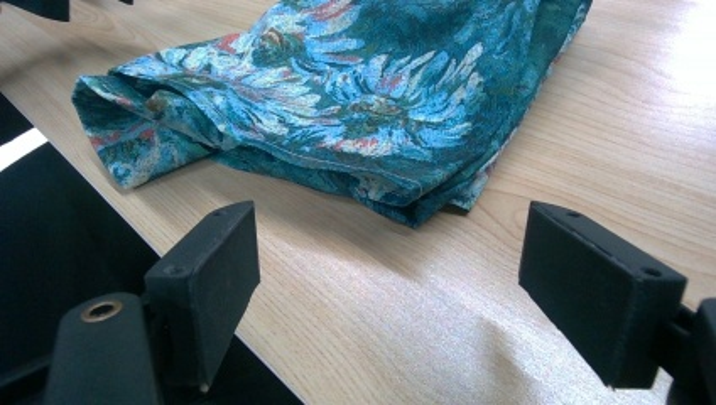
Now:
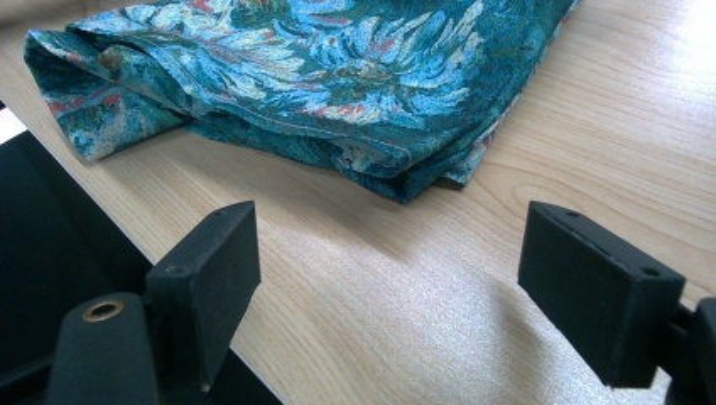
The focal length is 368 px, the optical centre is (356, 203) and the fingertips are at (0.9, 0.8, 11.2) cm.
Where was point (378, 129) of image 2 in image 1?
[390, 162]
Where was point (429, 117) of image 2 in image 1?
[436, 149]
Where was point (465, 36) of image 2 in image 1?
[466, 75]
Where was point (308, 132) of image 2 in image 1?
[329, 166]
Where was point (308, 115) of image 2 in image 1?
[327, 149]
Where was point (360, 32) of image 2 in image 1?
[370, 70]
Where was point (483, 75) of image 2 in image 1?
[484, 110]
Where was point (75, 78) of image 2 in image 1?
[114, 114]
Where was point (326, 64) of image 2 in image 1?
[341, 100]
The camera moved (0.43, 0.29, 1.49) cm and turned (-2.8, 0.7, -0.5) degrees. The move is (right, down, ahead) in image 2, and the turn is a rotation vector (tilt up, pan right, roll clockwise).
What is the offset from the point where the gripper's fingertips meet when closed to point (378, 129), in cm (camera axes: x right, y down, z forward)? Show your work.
Match in image 1: (390, 162)
Lens distortion: small
With the camera's turn undone = (390, 162) rotated by (2.8, -0.7, 0.5) degrees = (386, 144)
Shift in y = 144 − 129 = 15 px
Pixels from centre = 144 − 203 = -59 px
Depth = (focal length × move down − pixels from centre × move ahead) / shift = (368 × 0.29 − (-59) × 1.49) / 15 = (106.72 − (-87.91)) / 15 = 194.63 / 15 = 13.0 cm
Right of the camera = (x − centre x) × depth / focal length = (378 − 356) × 13.0 / 368 = 0.8 cm
Down from the camera = (y − centre y) × depth / focal length = (129 − 203) × 13.0 / 368 = -2.6 cm
From the fingertips = (right, down, depth) − fingertips = (0.8, -2.6, 13.0) − (0.9, 0.8, 11.2) = (-0.1, -3.4, 1.8) cm
Between the fingers? no
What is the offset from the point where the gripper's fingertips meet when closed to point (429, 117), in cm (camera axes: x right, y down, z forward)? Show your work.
Match in image 1: (436, 149)
Lens distortion: small, but the parallax is too slight for a reliable depth
Depth by eye ≈ 13.9 cm
Right of the camera = (x − centre x) × depth / focal length = (429 − 356) × 13.9 / 368 = 2.8 cm
Down from the camera = (y − centre y) × depth / focal length = (117 − 203) × 13.9 / 368 = -3.2 cm
From the fingertips = (right, down, depth) − fingertips = (2.8, -3.2, 13.9) − (0.9, 0.8, 11.2) = (1.9, -4.0, 2.7) cm
Between the fingers? no
